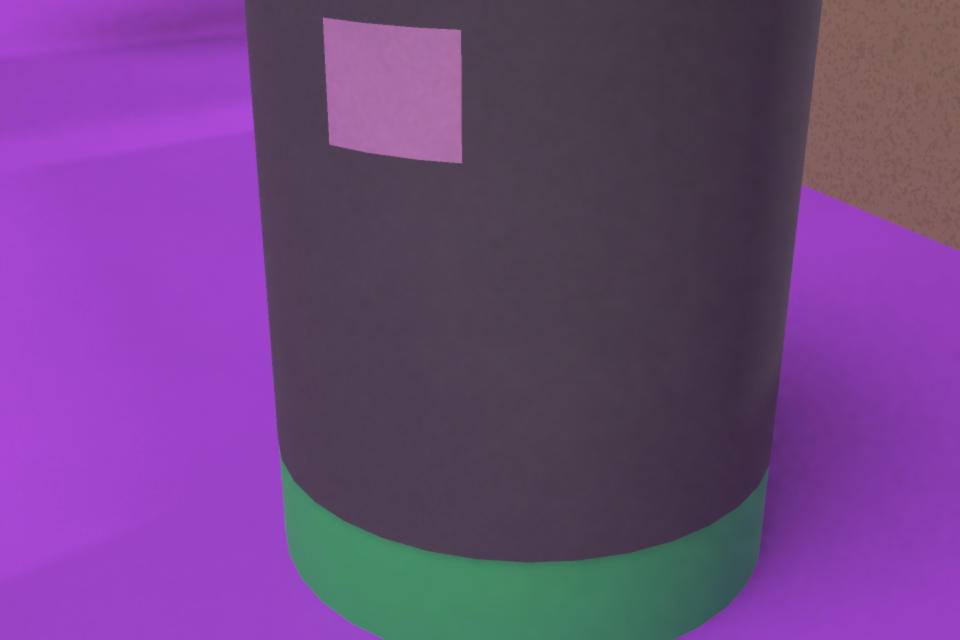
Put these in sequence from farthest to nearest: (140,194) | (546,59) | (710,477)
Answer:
1. (140,194)
2. (710,477)
3. (546,59)

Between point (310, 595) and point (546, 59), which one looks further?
point (310, 595)

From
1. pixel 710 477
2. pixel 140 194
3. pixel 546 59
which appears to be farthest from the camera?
pixel 140 194

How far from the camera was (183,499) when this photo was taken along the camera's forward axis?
17.5cm

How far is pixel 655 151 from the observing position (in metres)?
0.12

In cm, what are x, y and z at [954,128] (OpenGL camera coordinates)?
(10.7, 4.3, -26.7)

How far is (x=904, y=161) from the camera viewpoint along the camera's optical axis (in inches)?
11.14

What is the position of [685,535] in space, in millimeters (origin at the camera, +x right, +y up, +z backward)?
(24, -25, -140)

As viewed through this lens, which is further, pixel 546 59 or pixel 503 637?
pixel 503 637

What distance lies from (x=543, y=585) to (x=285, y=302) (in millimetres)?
45

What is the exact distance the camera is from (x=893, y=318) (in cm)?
23.6

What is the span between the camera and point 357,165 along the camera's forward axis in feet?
0.40

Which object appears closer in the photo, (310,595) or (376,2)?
(376,2)

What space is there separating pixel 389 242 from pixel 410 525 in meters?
0.03

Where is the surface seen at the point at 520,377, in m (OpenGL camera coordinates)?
(0.004, -0.006, -0.126)

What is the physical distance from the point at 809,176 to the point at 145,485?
0.671 ft

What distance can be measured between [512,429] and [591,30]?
4.3cm

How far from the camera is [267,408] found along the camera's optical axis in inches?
7.92

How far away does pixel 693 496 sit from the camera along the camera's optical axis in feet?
0.45

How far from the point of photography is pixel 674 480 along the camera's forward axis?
135 millimetres

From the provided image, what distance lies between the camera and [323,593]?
15.2cm

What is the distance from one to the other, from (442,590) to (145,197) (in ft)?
0.65

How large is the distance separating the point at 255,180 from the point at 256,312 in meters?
0.09
